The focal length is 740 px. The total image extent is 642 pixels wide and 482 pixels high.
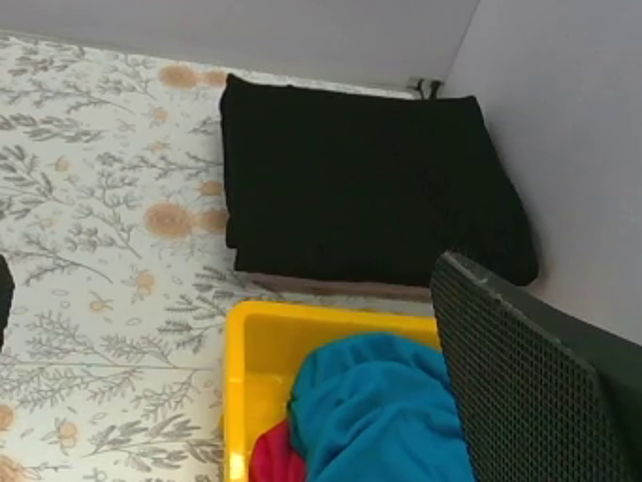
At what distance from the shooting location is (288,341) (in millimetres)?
492

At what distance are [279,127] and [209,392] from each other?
237mm

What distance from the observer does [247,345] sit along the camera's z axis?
1.605ft

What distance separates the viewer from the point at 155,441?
465mm

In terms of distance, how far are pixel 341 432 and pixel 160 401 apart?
12.5 cm

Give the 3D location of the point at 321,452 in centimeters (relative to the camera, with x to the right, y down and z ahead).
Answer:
(-0.1, 11.7, 42.7)

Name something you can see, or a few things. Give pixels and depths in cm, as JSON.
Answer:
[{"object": "folded black t-shirt", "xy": [358, 185], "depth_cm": 59.8}, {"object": "yellow tray", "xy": [238, 467], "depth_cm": 40.3}]

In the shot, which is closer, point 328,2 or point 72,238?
point 72,238

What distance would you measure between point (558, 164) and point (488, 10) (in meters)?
0.227

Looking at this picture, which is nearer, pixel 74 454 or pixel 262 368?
pixel 74 454

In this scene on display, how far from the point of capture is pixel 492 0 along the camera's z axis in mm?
740

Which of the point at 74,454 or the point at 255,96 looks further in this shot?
the point at 255,96

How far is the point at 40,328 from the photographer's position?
0.495 meters

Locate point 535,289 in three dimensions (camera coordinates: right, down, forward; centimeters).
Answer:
(16.6, 3.6, 61.1)

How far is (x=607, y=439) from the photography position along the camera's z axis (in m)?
0.088

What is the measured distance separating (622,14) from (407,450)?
33.5 cm

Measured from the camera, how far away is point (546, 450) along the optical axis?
104 millimetres

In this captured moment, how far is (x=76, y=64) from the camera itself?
703mm
